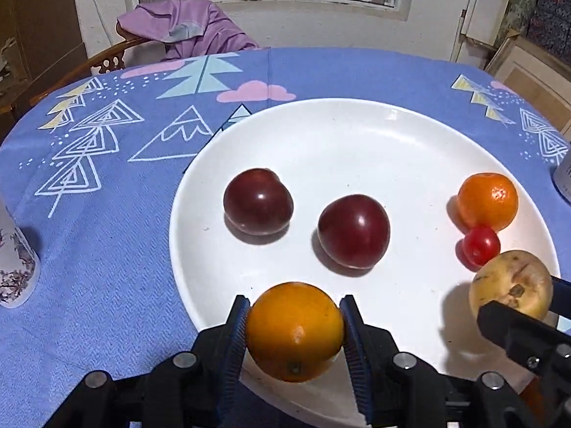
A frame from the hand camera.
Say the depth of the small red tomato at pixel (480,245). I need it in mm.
~162 mm
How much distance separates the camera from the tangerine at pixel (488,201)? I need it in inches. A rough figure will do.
~7 in
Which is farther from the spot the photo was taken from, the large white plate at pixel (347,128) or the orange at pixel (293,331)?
the large white plate
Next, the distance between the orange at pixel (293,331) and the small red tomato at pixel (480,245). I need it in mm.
~136 mm
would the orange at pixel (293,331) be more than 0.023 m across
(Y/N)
Y
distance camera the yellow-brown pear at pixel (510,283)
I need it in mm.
~111 mm
